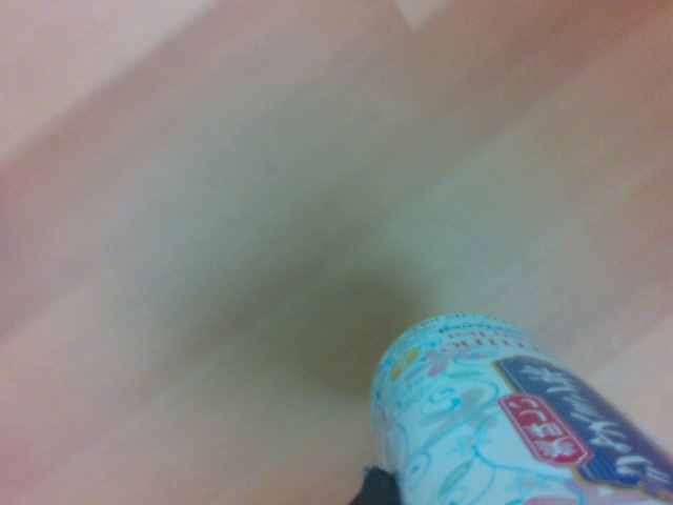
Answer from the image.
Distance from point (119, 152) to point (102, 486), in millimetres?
113 millimetres
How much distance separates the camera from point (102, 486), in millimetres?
219 millimetres
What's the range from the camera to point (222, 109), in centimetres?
21.0 centimetres
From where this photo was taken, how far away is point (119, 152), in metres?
0.207 metres
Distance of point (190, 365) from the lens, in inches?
8.6 inches
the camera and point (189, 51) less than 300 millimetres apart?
yes
